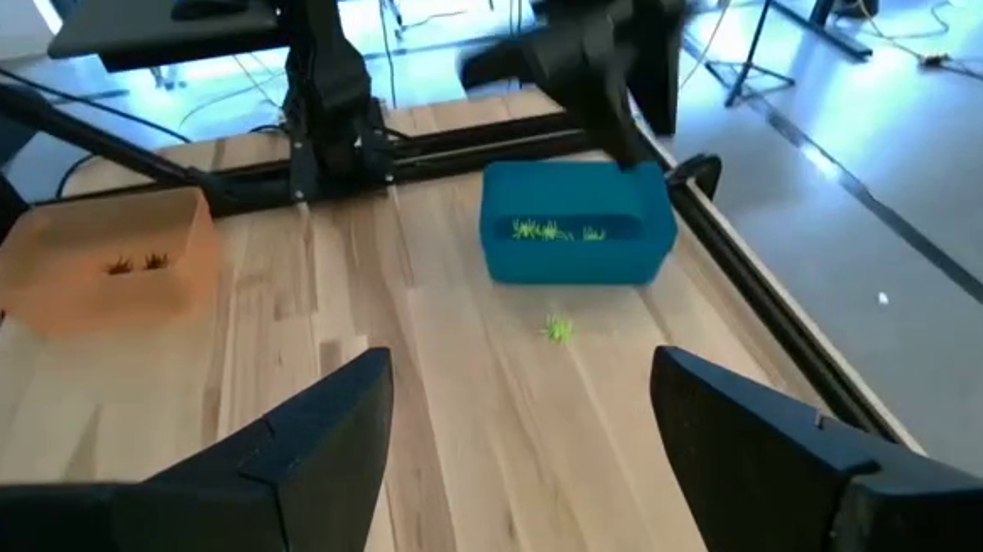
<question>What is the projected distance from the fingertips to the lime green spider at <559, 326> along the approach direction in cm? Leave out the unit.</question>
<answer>37.0</answer>
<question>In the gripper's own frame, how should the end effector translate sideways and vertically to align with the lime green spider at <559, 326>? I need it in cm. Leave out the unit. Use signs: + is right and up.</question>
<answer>[+6.5, -17.1]</answer>
